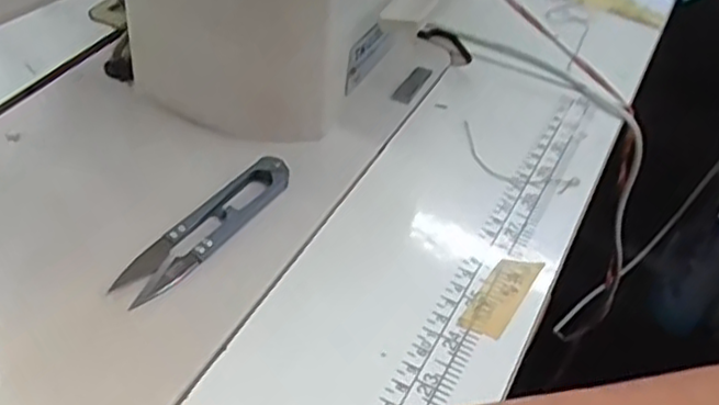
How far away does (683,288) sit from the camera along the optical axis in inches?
38.45

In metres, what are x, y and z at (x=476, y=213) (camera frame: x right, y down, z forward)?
(0.058, 0.005, 0.380)

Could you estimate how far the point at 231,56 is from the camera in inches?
14.49

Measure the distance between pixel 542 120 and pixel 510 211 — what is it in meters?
0.09

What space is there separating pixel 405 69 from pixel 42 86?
0.672ft

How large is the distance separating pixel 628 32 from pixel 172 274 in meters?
0.36

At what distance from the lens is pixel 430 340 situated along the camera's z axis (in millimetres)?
318

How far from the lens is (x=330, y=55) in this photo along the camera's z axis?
15.08 inches

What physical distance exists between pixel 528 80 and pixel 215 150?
0.665ft

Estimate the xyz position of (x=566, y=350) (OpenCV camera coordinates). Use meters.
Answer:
(0.153, 0.109, 0.566)

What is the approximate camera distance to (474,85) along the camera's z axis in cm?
45.7

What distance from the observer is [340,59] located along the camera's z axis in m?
0.39

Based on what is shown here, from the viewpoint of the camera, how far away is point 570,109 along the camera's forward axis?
0.45 meters

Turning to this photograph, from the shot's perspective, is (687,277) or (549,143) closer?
(549,143)

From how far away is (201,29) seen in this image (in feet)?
1.22

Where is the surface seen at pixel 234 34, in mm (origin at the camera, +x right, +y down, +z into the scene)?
(-58, -78, 361)

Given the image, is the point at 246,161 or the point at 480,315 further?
the point at 246,161

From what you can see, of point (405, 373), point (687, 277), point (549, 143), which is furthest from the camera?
point (687, 277)

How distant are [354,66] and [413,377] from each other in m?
0.17

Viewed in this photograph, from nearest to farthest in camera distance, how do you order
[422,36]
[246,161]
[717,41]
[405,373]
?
[405,373]
[246,161]
[422,36]
[717,41]

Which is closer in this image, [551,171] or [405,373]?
[405,373]

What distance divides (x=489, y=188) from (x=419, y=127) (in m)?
0.06

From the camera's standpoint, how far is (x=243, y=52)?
36.5 cm
